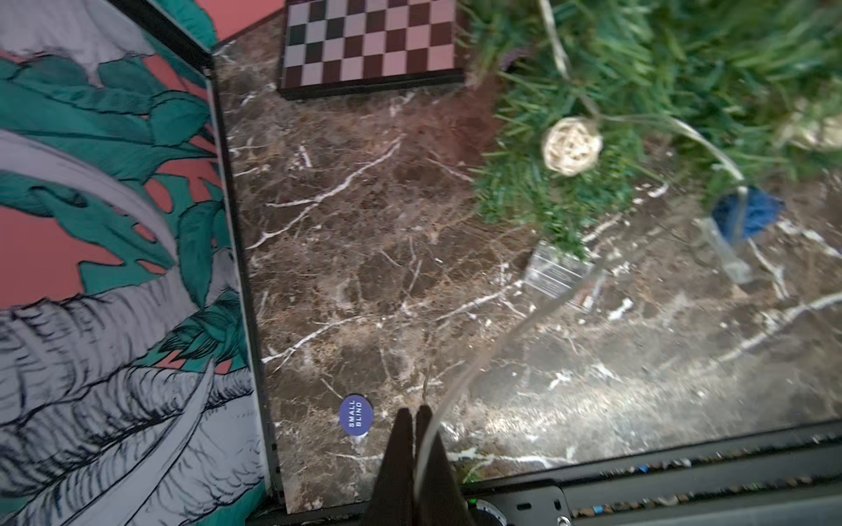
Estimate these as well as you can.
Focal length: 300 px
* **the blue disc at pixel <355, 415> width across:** 4.8 centimeters
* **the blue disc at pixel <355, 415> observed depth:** 38.6 centimeters
